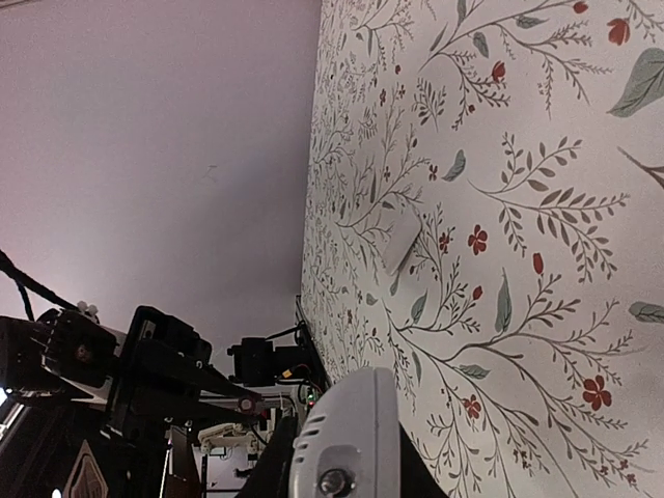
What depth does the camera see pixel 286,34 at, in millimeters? That's 679 mm.
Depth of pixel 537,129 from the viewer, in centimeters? Around 13.7 cm.
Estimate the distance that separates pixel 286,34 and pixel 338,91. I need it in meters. The distance is about 0.329 m.
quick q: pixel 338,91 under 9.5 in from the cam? No
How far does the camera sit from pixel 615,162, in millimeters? About 98 mm.
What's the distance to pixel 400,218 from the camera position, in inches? Close to 11.2 in.
